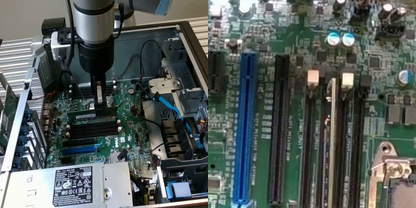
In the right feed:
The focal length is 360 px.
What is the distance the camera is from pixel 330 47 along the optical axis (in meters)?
0.229

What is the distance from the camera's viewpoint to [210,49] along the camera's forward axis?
8.86 inches

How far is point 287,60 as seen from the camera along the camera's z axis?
0.221 metres

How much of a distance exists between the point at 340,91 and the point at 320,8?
0.178 ft

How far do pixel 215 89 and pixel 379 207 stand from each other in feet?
0.405

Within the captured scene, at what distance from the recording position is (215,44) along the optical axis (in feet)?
0.740

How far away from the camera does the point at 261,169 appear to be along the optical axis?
0.220 meters

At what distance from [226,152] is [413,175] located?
0.384 ft

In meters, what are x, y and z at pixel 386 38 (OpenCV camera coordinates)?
(0.047, -0.041, 0.232)

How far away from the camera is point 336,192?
22.1 cm

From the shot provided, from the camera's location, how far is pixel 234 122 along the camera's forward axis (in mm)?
222

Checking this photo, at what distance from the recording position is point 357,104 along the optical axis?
0.226m

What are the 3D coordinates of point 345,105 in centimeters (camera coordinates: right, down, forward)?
(2.1, 0.1, 22.3)

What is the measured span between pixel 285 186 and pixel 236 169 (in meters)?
0.032

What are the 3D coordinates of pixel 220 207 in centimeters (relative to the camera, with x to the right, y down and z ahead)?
(-5.7, 6.4, 21.6)

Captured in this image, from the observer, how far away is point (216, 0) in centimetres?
22.8

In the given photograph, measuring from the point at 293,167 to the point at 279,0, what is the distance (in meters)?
0.105

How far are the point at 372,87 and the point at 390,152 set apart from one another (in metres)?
0.042
